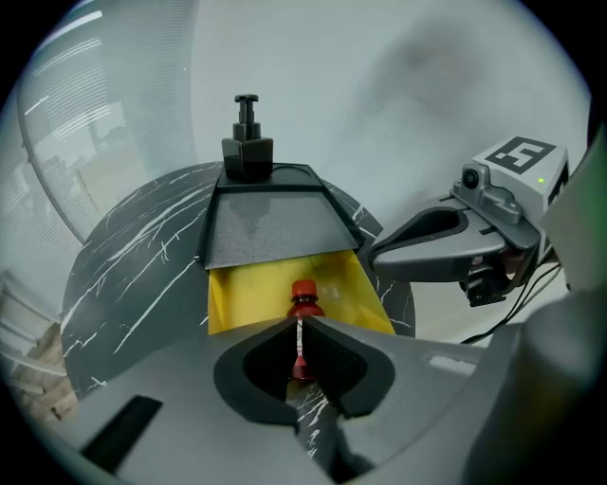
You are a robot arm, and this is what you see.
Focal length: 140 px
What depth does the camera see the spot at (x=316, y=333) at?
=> 8 centimeters
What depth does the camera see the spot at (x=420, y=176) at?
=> 32 centimeters
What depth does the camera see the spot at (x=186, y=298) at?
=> 16 centimeters
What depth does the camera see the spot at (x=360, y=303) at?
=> 19 centimeters
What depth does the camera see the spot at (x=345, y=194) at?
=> 44 centimeters
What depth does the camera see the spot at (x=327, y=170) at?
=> 50 centimeters
